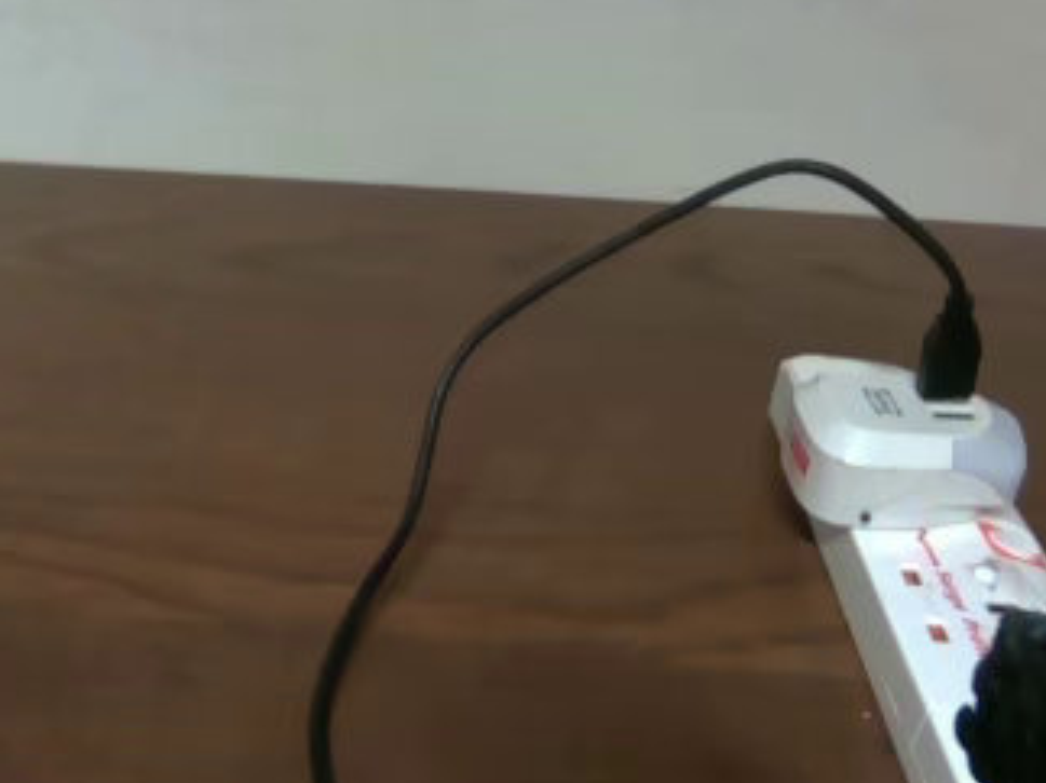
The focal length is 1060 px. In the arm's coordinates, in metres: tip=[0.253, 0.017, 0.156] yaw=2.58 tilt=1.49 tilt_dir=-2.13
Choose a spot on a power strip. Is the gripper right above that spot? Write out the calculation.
Power strip: pixel (908, 464)
Where the gripper would land: below the image
Gap right in the image: about 0.148 m
Gap up in the image: about 0.195 m
Image right, in the arm's axes = (cos(yaw), sin(yaw)) = (cos(2.58), sin(2.58)) = (-0.846, 0.533)
Image up, in the arm's axes = (-sin(yaw), cos(yaw)) = (-0.533, -0.846)
Move = gap right * image right + gap up * image up = 0.148 * (-0.846, 0.533) + 0.195 * (-0.533, -0.846) = (-0.229, -0.086) m
New position = tip + move = (0.253, 0.017) + (-0.229, -0.086) = (0.024, -0.069) m
Distance to move = sqrt((-0.229)^2 + (-0.086)^2) = 0.245 m
Lined up (within 0.02 m)? 0.245 >= 0.02, so no
